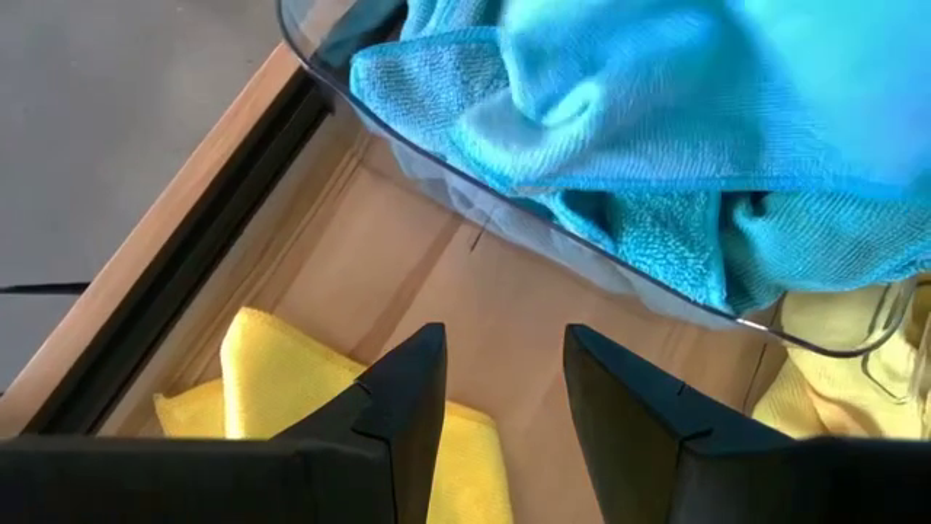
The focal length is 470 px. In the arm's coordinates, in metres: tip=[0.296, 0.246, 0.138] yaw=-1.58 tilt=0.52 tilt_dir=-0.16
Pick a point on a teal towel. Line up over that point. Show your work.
Teal towel: at (671, 140)
Where the gripper would land: (465, 347)
Gap right in the picture ≈ 0.061 m
Gap up in the picture ≈ 0.070 m
Picture right, in the arm's axes = (cos(yaw), sin(yaw)) = (cos(-1.58), sin(-1.58)) = (-0.009, -1.000)
Picture up, in the arm's axes = (-sin(yaw), cos(yaw)) = (1.000, -0.009)
Move = gap right × picture right + gap up × picture up = 0.061 × (-0.009, -1.000) + 0.070 × (1.000, -0.009) = (0.069, -0.062) m
Goal = tip + move = (0.296, 0.246) + (0.069, -0.062) = (0.365, 0.184) m
Length of the move = √(0.069² + (-0.062)²) = 0.093 m
Already lined up (within 0.02 m)? 0.093 ≥ 0.02, so no
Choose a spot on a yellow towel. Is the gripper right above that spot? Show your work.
Yellow towel: at (285, 373)
Where the gripper would land: (465, 347)
Gap right in the picture ≈ -0.087 m
Gap up in the picture ≈ -0.012 m
Picture right, in the arm's axes = (cos(yaw), sin(yaw)) = (cos(-1.58), sin(-1.58)) = (-0.009, -1.000)
Picture up, in the arm's axes = (-sin(yaw), cos(yaw)) = (1.000, -0.009)
Move = gap right × picture right + gap up × picture up = -0.087 × (-0.009, -1.000) + (-0.012) × (1.000, -0.009) = (-0.011, 0.087) m
Goal = tip + move = (0.296, 0.246) + (-0.011, 0.087) = (0.285, 0.333) m
Length of the move = √((-0.011)² + 0.087²) = 0.088 m
Lined up (within 0.02 m)? 0.088 ≥ 0.02, so no
